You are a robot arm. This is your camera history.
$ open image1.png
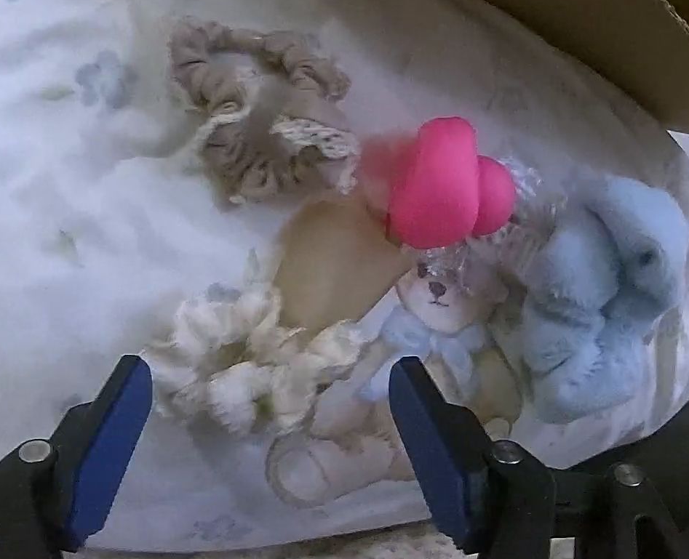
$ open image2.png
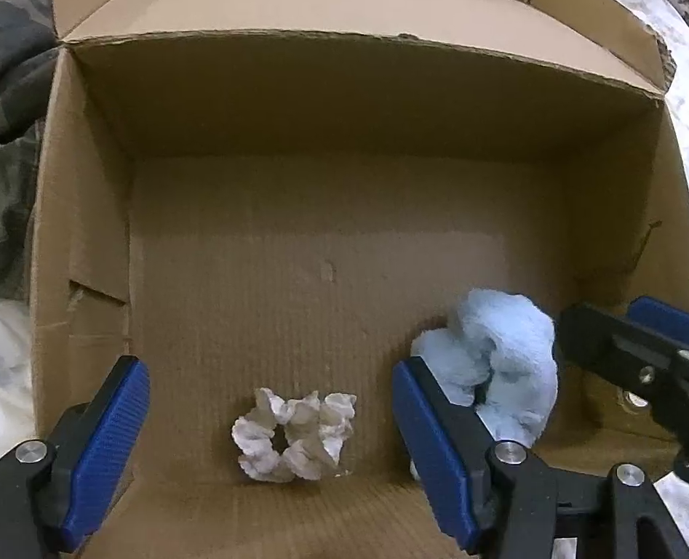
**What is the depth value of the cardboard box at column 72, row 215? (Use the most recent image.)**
134 mm.

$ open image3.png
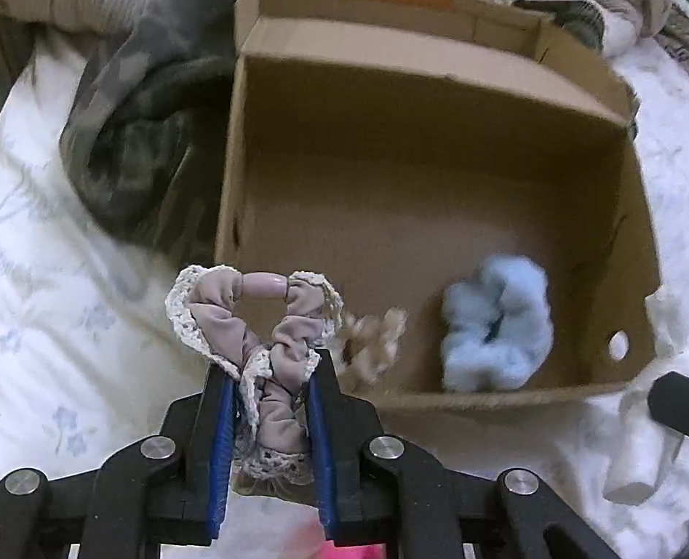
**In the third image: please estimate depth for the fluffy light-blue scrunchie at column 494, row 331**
295 mm.

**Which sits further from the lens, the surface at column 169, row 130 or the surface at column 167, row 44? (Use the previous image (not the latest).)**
The surface at column 169, row 130.

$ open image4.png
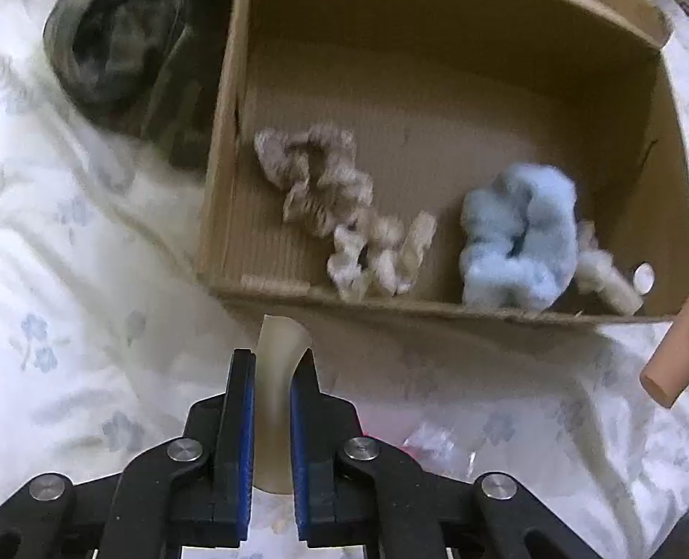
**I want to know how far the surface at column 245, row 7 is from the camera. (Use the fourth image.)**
177 mm.

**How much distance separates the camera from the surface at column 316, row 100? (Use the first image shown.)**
125 mm.

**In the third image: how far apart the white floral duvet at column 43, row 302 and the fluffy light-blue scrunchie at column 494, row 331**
313 mm.

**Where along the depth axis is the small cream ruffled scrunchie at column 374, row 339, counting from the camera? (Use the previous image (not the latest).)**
280 mm.

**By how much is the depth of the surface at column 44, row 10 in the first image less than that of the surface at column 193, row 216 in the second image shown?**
112 mm.

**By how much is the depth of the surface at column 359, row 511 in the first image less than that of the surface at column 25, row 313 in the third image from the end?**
30 mm.

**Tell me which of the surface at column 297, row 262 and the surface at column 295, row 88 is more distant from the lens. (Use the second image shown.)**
The surface at column 297, row 262.

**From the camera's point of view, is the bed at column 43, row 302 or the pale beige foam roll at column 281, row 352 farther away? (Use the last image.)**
The bed.

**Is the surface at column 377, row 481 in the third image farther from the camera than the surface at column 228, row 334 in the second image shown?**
No.

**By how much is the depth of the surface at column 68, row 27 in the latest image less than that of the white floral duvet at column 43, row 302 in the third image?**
60 mm.

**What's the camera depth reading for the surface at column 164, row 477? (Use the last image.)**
68 mm.

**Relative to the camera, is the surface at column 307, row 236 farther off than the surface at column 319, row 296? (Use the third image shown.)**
Yes.

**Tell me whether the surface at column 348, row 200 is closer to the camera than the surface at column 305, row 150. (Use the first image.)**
No.

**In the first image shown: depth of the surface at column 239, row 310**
132 mm.

